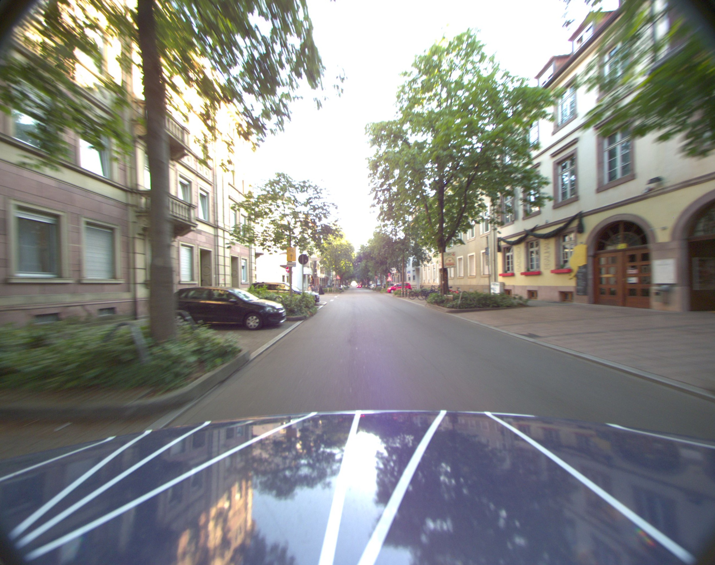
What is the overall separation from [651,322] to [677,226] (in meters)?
3.76

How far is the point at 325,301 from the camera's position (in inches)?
914

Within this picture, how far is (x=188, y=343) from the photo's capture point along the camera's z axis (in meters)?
4.66

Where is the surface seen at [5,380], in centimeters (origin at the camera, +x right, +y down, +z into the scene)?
(-452, 121, 321)

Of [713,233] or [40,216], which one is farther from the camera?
[713,233]

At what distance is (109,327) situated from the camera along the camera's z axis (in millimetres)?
8724

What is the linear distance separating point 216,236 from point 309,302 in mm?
7967

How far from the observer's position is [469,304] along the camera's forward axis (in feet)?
41.5

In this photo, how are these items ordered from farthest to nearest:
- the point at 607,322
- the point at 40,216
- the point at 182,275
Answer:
the point at 182,275
the point at 607,322
the point at 40,216

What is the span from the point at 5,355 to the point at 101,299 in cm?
596

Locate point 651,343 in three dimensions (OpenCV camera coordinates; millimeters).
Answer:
(6741, 1333, 5778)

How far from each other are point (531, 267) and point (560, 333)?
10295 mm

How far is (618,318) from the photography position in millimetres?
8581

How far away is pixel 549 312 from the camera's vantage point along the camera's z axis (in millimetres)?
10602

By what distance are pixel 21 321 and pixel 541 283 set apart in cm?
2118

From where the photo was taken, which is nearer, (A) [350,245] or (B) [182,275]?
(B) [182,275]

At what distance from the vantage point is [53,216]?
287 inches

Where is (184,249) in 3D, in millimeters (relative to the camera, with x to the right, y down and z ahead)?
(-9145, -1864, 13138)

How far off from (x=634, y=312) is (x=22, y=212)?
781 inches

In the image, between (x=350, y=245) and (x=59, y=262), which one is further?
(x=350, y=245)

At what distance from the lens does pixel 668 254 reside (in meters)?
8.81

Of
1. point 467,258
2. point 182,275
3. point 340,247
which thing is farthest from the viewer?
point 340,247

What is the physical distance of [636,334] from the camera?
656cm
